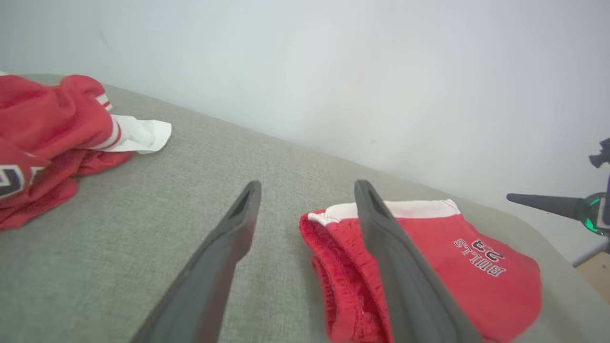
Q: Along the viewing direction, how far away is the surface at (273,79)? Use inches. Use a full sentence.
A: In this image, the depth of the surface at (273,79) is roughly 18.5 in.
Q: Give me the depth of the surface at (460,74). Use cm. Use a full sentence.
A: The surface at (460,74) has a depth from the camera of 48.5 cm.
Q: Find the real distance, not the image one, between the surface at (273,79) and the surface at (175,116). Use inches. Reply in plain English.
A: Straight-line distance, the surface at (273,79) to the surface at (175,116): 8.8 in.
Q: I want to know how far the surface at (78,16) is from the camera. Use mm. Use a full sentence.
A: Seen from the camera, the surface at (78,16) lies at a depth of 381 mm.
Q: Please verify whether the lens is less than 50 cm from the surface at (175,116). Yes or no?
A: yes
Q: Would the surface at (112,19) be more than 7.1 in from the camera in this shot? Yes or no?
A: yes
